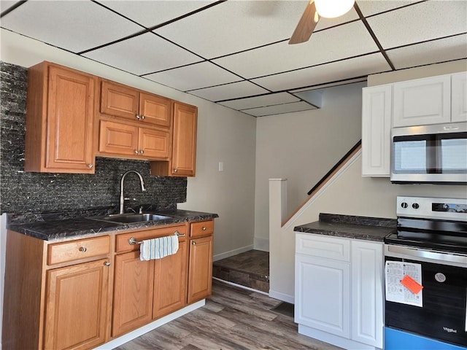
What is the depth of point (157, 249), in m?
2.46
